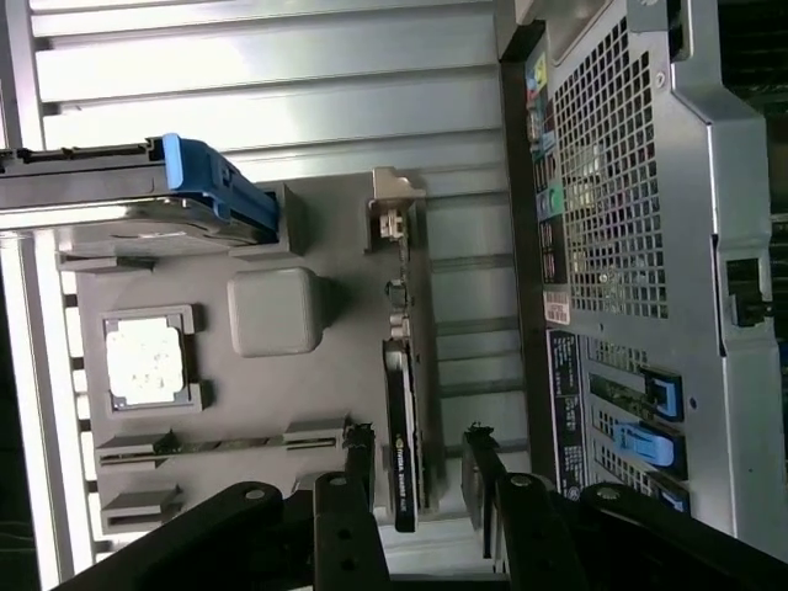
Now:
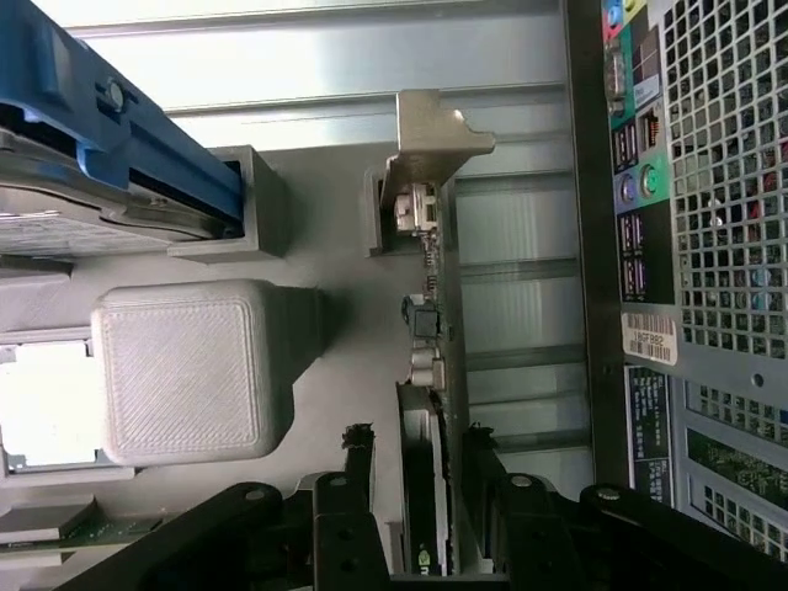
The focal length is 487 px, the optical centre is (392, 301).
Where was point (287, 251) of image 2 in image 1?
[306, 251]
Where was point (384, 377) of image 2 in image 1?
[374, 336]
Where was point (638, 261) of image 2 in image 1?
[551, 255]
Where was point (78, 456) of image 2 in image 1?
[162, 397]
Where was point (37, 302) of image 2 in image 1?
[128, 290]
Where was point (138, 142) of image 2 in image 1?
[233, 194]
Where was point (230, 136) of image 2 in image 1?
[263, 168]
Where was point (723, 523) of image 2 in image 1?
[607, 433]
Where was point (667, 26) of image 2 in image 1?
[557, 100]
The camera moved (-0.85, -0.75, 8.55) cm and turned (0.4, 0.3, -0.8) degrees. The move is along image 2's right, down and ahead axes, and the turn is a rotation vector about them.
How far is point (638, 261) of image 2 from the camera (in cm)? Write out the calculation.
Same point in image 1: (551, 255)
Lens distortion: small
With the camera's turn undone = (551, 255) rotated by (-0.4, -0.3, 0.8) degrees = (549, 261)
Disparity in x = 549 − 638 = -89 px
Pixels from centre = 549 − 392 = 157 px
Depth = (focal length × move right − pixels from centre × move ahead) / disparity = (487 × (-0.85) − 157 × 8.55) / (-89) = (-413.95 − 1342.35) / (-89) = -1756.3 / (-89) = 19.7 cm
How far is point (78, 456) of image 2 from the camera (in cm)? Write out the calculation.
Same point in image 1: (162, 397)
Lens distortion: small
With the camera's turn undone = (162, 397) rotated by (-0.4, -0.3, 0.8) degrees = (157, 398)
Disparity in x = 157 − 78 = 79 px
Pixels from centre = 157 − 392 = -235 px
Depth = (focal length × move right − pixels from centre × move ahead) / disparity = (487 × (-0.85) − (-235) × 8.55) / 79 = (-413.95 − (-2009.25)) / 79 = 1595.3 / 79 = 20.2 cm
